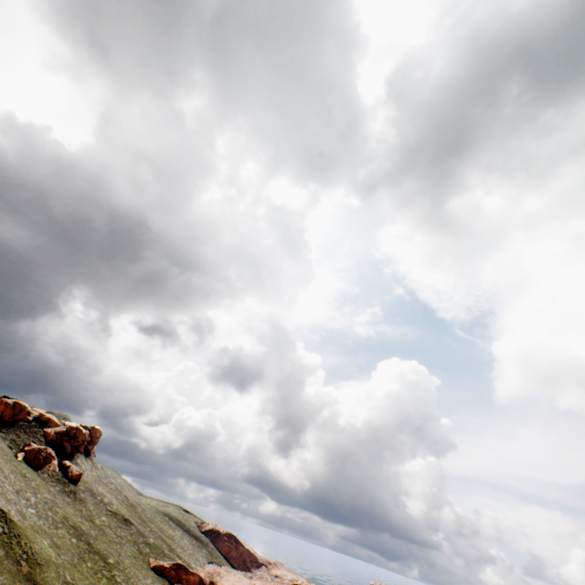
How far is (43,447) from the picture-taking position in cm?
6106

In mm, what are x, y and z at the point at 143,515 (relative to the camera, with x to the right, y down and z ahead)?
(-40276, 60352, 79312)

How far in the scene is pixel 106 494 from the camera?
69.4m

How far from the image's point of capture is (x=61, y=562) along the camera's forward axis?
37500mm

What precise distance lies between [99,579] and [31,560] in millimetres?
14775

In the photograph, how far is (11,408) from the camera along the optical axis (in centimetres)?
6456

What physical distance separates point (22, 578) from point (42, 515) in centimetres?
1938

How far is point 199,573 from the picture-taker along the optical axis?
2564 inches

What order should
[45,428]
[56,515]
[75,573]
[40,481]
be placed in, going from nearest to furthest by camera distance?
[75,573] → [56,515] → [40,481] → [45,428]

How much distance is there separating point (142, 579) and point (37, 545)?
79.4 feet

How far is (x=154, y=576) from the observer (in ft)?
183

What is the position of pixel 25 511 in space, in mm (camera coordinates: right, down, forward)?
(-37819, 30967, 41375)

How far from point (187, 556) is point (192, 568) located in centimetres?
524

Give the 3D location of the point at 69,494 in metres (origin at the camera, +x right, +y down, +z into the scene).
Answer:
(-44.18, 40.01, 58.06)

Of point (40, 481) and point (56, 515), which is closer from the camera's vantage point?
point (56, 515)

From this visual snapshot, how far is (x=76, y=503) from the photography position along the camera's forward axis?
57.2m

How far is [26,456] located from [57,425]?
12303mm

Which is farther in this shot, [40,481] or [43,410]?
[43,410]

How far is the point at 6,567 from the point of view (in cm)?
2992

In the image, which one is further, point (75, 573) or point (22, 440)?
point (22, 440)

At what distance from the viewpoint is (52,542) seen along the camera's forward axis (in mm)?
40500

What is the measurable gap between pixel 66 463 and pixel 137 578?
93.2 feet

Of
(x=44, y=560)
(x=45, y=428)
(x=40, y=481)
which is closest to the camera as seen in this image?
(x=44, y=560)
